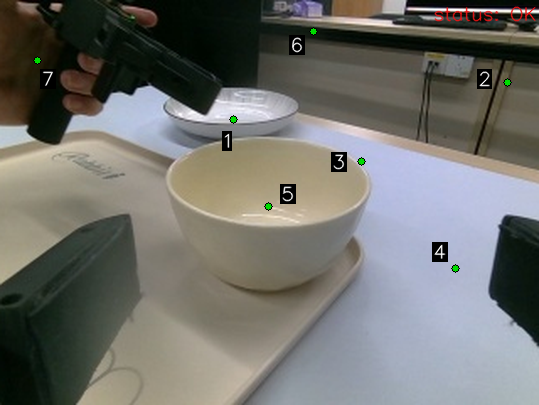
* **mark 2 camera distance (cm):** 126.6
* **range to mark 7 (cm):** 26.7
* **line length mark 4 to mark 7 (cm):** 32.9
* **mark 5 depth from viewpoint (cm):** 29.4
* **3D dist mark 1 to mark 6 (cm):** 123.9
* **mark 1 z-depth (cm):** 52.2
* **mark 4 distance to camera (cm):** 24.5
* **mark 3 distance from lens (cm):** 40.1
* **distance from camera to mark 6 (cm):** 156.7
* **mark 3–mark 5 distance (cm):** 15.5
